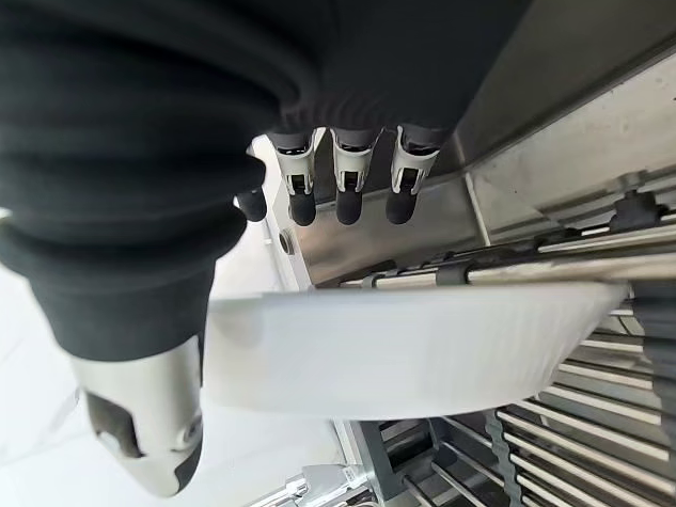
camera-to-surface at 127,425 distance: 63 mm
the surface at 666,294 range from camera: 116 mm
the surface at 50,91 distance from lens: 36 mm
